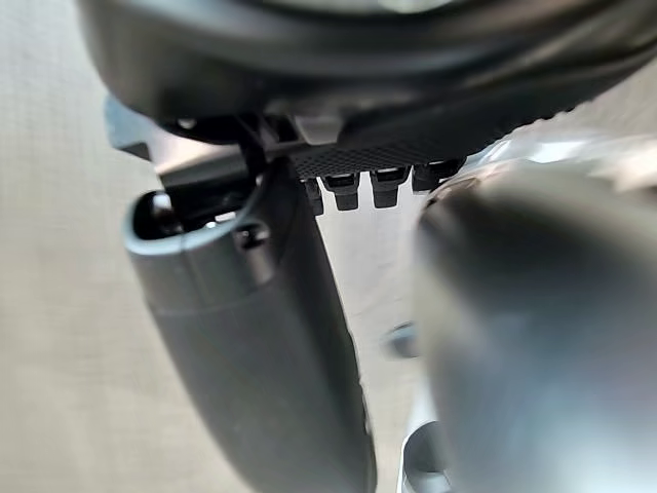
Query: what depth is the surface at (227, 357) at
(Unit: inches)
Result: About 2.2 in from the camera.
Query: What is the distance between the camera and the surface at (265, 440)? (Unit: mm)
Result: 63 mm from the camera.
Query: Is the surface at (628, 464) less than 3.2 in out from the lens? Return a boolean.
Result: false
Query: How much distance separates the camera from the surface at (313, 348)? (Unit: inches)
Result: Depth: 2.4 in.
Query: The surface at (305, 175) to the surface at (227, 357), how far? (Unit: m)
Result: It's about 0.055 m.
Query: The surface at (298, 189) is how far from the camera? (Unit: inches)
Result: Somewhere near 2.5 in.
